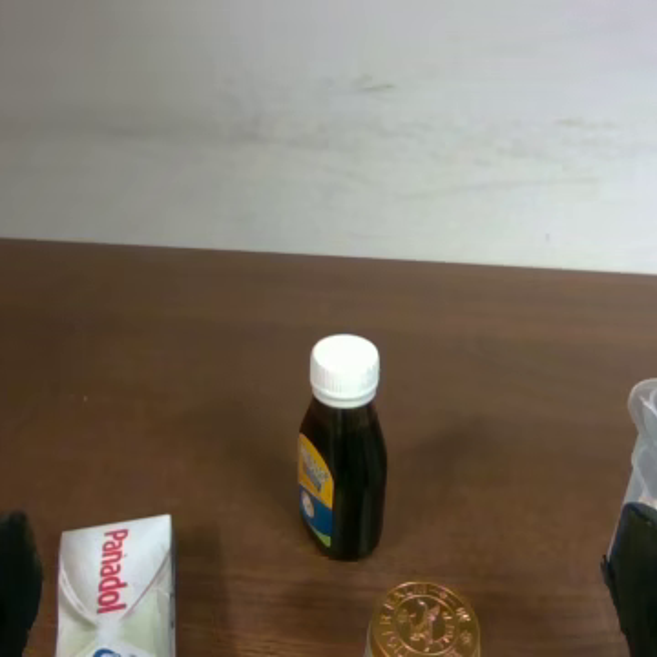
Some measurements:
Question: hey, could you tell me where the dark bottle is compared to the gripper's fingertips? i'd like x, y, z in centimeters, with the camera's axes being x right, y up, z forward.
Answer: (0.6, -1.7, 16.7)

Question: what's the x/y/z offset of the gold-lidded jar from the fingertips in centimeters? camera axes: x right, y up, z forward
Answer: (3.5, -7.1, 11.6)

